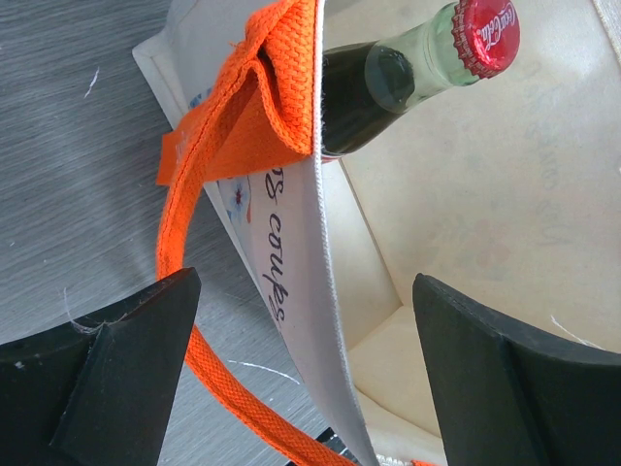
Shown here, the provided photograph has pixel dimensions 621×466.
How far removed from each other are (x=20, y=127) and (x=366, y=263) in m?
0.309

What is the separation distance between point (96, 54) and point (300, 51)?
10.25 inches

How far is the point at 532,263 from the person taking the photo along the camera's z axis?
0.274 meters

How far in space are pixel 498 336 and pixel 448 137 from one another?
0.792 feet

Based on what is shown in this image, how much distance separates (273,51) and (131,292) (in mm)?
260

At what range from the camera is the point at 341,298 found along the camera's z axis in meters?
0.388

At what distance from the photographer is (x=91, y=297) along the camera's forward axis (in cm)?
28.1

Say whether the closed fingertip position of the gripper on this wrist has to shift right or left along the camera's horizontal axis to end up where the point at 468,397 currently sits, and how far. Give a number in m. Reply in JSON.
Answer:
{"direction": "right", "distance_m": 0.043}

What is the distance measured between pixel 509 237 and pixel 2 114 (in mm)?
368

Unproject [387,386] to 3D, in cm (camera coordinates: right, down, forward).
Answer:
(6.2, 12.3, 30.7)

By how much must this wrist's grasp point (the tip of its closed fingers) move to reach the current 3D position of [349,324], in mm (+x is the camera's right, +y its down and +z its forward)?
(41, 74, 234)

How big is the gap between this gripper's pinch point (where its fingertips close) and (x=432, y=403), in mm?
183

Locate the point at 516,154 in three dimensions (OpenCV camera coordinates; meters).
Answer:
(0.145, -0.056, 0.265)

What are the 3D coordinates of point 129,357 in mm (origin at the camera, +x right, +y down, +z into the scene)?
(-45, 30, 94)

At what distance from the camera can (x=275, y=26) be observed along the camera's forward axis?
86 millimetres

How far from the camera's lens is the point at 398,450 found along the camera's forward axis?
6.00 inches

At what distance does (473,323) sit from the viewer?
95 millimetres

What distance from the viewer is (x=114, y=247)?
287 millimetres

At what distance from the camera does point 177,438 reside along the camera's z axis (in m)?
0.315

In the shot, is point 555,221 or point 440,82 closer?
point 440,82

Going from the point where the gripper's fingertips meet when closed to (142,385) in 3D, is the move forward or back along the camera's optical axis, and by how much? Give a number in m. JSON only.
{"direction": "back", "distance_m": 0.049}

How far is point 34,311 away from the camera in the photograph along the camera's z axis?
0.866ft

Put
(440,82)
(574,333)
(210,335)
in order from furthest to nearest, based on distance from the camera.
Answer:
(210,335) > (574,333) > (440,82)

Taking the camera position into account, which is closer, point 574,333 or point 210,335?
point 574,333

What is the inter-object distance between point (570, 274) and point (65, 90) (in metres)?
0.372

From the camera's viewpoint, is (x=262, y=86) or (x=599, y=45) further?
(x=599, y=45)

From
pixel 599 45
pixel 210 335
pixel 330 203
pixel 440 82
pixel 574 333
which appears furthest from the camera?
pixel 330 203
